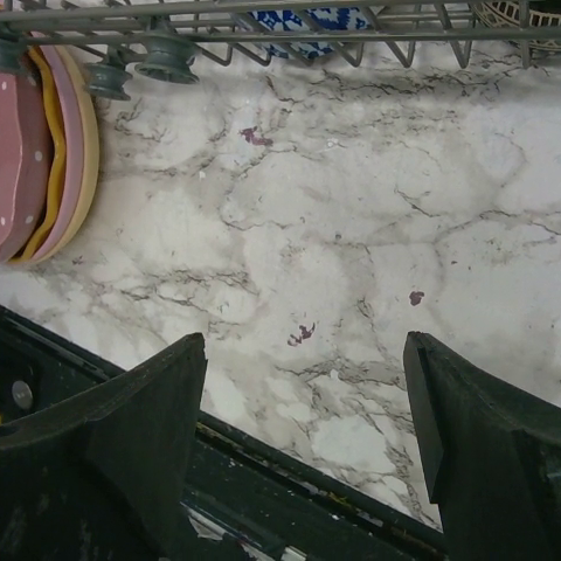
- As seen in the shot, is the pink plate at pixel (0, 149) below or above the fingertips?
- above
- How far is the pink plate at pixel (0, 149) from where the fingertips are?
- ~310 mm
